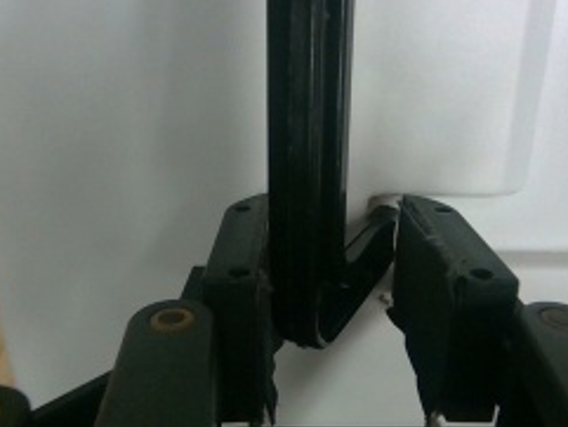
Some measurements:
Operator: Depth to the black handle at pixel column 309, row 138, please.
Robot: 2.6 inches.
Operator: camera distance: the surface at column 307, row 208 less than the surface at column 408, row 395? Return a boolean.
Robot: True
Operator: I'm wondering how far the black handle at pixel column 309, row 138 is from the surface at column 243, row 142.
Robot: 1.6 inches.
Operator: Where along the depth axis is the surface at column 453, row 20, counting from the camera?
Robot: 3.9 inches.
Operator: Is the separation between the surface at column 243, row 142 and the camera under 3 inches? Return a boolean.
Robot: False
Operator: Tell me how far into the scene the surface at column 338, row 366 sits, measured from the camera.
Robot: 4.3 inches.
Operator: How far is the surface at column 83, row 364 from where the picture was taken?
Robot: 4.7 inches.
